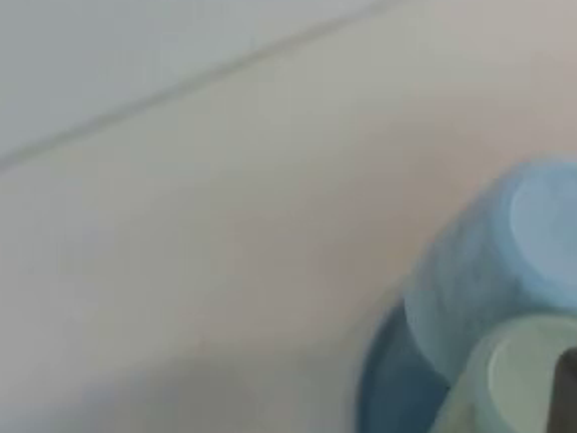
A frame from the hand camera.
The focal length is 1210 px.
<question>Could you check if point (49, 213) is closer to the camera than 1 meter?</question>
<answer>Yes</answer>
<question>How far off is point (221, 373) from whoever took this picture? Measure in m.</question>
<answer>I'd say 0.569 meters.</answer>
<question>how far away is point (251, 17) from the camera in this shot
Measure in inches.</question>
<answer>25.2 inches, roughly.</answer>
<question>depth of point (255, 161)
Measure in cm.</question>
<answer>About 63.5 centimeters.</answer>
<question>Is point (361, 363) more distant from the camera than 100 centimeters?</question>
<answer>No</answer>
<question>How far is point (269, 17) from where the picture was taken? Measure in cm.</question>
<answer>Approximately 65.0 centimeters.</answer>
